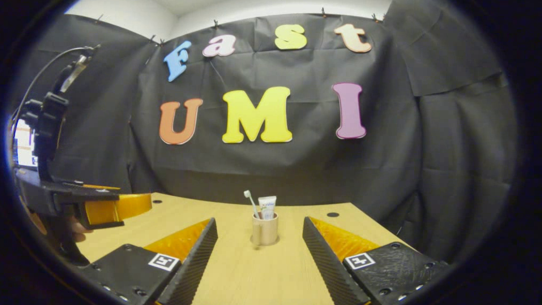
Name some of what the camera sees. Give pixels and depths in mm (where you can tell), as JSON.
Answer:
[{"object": "cup", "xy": [265, 229], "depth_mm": 449}, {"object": "toothbrush", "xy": [248, 195]}]

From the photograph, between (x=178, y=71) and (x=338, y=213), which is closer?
(x=338, y=213)

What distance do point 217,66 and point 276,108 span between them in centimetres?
50.1

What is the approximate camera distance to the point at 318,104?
774 mm

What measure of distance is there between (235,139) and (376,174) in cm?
71.9

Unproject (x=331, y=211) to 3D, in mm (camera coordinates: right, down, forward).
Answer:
(265, 294, 680)

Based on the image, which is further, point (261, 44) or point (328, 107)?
point (261, 44)

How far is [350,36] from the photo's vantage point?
0.74 metres

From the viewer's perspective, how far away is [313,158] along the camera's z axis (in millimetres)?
767

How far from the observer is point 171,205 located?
0.69 meters

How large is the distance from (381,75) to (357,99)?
26.0 cm

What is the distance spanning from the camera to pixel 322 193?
775 millimetres

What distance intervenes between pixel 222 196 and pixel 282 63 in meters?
0.87

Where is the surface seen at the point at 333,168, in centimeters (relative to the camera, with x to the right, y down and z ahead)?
(28.8, 8.5, 75.6)

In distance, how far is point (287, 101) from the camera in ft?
2.67

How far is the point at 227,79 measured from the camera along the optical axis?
87.7 centimetres

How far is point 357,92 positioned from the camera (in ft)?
2.37

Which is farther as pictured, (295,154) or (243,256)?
(295,154)
